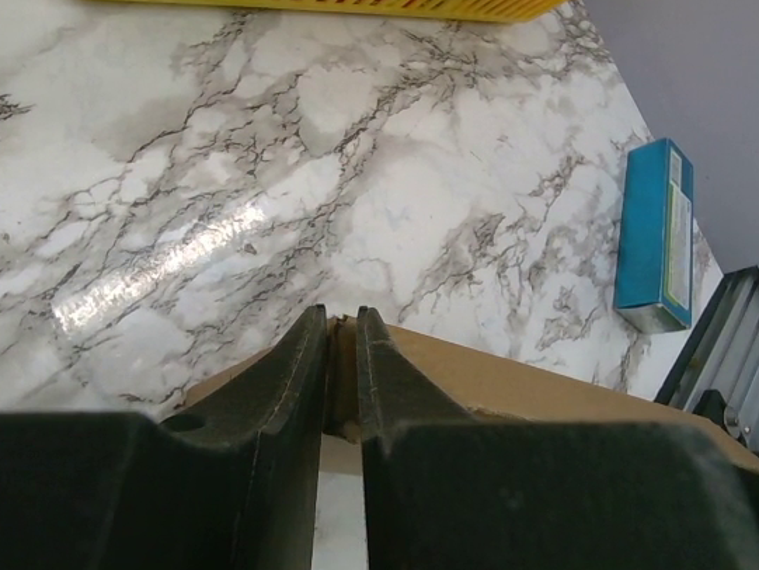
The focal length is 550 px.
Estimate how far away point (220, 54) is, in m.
0.305
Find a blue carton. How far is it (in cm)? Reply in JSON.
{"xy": [655, 266], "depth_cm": 45.4}
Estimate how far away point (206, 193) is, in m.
0.279
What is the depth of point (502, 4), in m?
0.420
